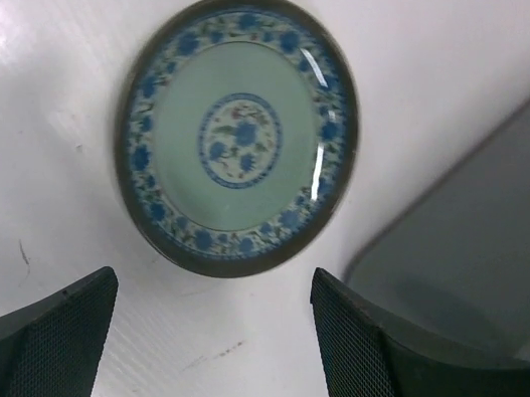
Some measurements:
Query: Distance of the patterned plate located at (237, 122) from the gripper fingertips? In mm, please. Roughly is fine. Reply in plain English.
Result: That's about 104 millimetres.
